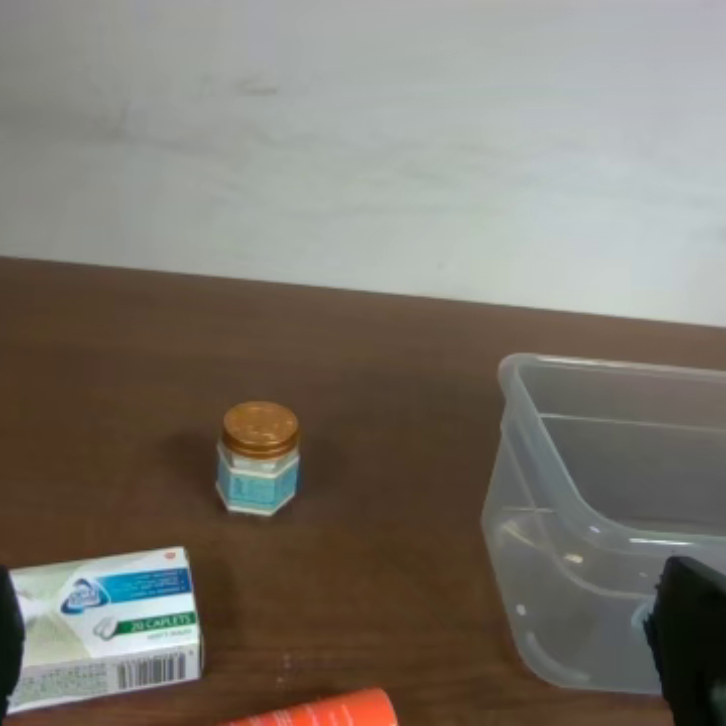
> Which one is closer up, the box at x=109, y=606 or the jar? Answer in a sentence.
Between the box at x=109, y=606 and the jar, the one more in the foreground is the box.
> How far should the jaws open to grab the jar? No need to be exact. Tell me briefly.
The jar is approximately 4cm in width.
> longest dimension the jar
No need to be exact. Tell me briefly.
Measured end to end, the jar is approximately 6cm.
> Tell me how far it is between the box at x=109, y=606 and the jar at x=263, y=426. No need to be exact. Answer in a sentence.
A straight line from the box at x=109, y=606 to the jar at x=263, y=426 would be 11cm long.
